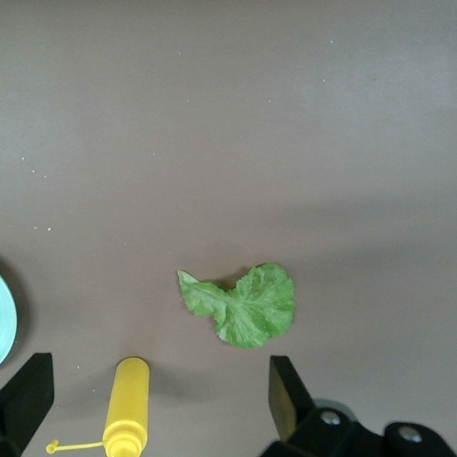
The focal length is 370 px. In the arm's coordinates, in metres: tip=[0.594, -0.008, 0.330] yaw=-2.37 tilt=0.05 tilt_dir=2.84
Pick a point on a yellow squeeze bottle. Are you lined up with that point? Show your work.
Yellow squeeze bottle: at (126, 430)
Spot straight below the gripper: (172, 235)
Gap right in the picture ≈ -0.053 m
Gap up in the picture ≈ -0.186 m
Picture right, in the arm's axes = (cos(yaw), sin(yaw)) = (cos(-2.37), sin(-2.37)) = (-0.717, -0.697)
Picture up, in the arm's axes = (-sin(yaw), cos(yaw)) = (0.697, -0.717)
Move = gap right * picture right + gap up * picture up = -0.053 * (-0.717, -0.697) + (-0.186) * (0.697, -0.717) = (-0.092, 0.170) m
Goal = tip + move = (0.594, -0.008) + (-0.092, 0.170) = (0.502, 0.162) m
Distance to move = sqrt((-0.092)^2 + 0.170^2) = 0.193 m
Lined up (within 0.02 m)? 0.193 >= 0.02, so no
